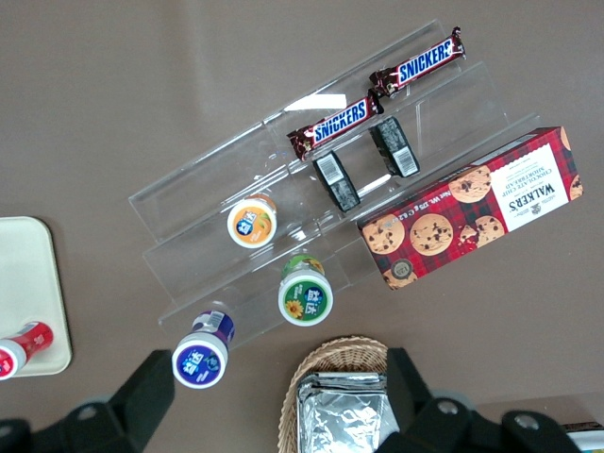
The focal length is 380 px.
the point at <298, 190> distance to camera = 22.7 inches
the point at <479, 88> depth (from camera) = 21.8 inches
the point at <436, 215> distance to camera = 16.1 inches
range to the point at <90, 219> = 22.6 inches
